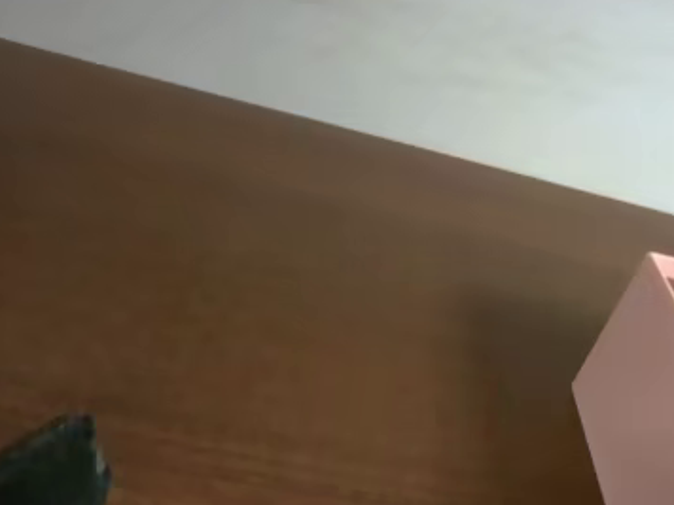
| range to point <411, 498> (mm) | 287 |
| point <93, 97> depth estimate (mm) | 559 |
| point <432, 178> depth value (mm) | 568 |
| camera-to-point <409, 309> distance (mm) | 401 |
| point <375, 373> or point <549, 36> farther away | point <549, 36> |
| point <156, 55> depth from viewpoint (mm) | 608 |
